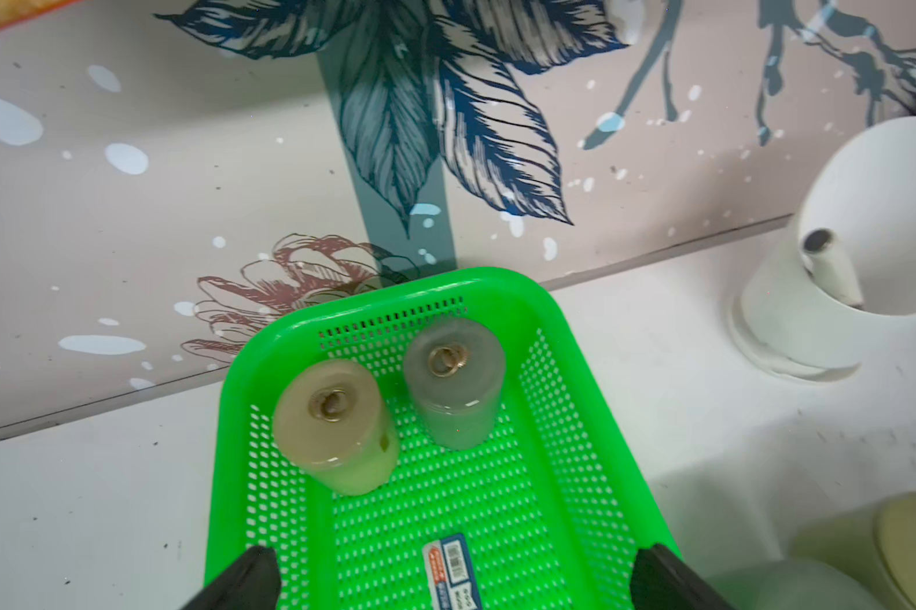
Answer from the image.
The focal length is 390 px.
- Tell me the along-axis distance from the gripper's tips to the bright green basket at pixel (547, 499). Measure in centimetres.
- Approximately 16.7 centimetres.
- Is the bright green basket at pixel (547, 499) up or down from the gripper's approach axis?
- Down.
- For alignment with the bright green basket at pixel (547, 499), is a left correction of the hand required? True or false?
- false
